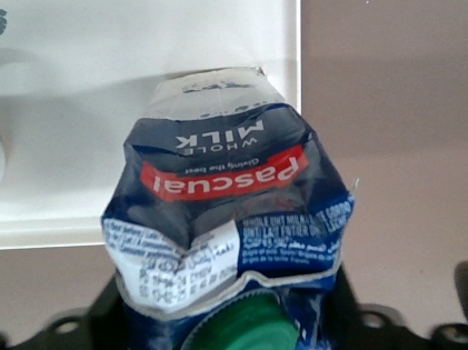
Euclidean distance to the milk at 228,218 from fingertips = 53 millimeters
